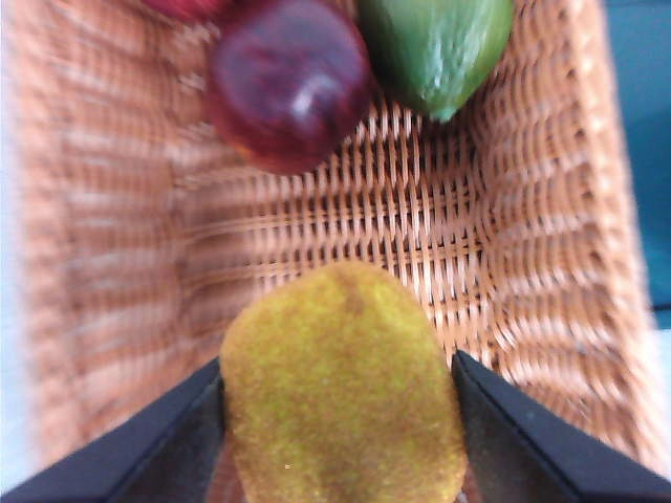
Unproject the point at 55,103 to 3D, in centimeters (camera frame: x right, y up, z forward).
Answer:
(-9.9, 5.1, 16.4)

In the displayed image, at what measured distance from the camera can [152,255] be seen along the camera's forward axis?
192 mm

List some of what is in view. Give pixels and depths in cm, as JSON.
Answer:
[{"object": "green fruit", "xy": [435, 46], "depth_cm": 17.0}, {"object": "dark purple fruit", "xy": [289, 84], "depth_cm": 15.7}, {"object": "yellowish fruit", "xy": [342, 388], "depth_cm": 10.1}, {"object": "basket floor", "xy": [420, 241], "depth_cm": 21.2}]

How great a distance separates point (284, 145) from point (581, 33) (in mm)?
109

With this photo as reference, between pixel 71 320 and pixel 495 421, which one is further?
pixel 71 320

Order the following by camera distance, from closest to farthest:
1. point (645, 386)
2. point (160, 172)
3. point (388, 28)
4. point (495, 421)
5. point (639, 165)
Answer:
point (495, 421) → point (645, 386) → point (388, 28) → point (160, 172) → point (639, 165)

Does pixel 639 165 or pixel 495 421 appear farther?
pixel 639 165

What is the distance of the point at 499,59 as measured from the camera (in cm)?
19.3

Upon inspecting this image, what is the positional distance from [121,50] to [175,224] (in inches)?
2.82

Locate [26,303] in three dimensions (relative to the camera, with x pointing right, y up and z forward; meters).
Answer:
(-0.100, -0.016, 0.151)

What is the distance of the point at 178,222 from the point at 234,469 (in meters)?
0.108

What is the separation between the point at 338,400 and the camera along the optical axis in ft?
0.331

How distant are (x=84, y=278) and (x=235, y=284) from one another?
61mm

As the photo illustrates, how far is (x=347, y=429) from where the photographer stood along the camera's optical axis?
0.330 feet

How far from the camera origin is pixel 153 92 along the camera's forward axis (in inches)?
8.02

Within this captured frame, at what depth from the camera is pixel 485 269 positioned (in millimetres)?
209

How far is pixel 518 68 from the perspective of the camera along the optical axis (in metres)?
0.185

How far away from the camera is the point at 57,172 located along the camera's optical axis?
6.34 inches
